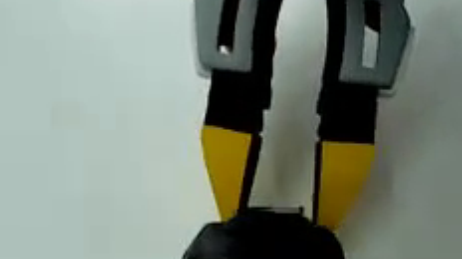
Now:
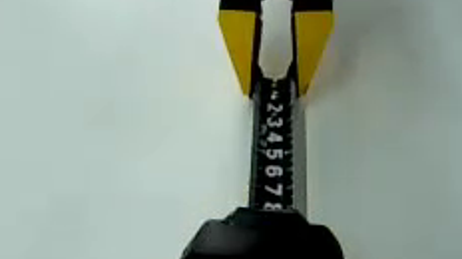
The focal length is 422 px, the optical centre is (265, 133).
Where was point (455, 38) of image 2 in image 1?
[454, 42]
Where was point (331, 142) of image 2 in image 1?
hidden
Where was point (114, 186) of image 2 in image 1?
[116, 190]
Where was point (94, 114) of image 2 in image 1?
[96, 120]
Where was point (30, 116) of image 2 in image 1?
[33, 122]
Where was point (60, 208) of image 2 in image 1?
[63, 212]
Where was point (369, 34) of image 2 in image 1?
hidden
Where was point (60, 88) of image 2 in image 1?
[63, 94]
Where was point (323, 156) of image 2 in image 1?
hidden
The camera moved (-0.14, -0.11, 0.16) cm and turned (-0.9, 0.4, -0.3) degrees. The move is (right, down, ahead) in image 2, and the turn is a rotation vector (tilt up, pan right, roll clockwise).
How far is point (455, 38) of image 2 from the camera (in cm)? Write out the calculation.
In image 1: (454, 42)
Lens distortion: too large to triangulate
Depth by eye ~ 28.4 cm
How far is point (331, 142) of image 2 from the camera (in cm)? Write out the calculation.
In image 1: hidden, so can't triangulate
Depth by eye ~ 22.2 cm
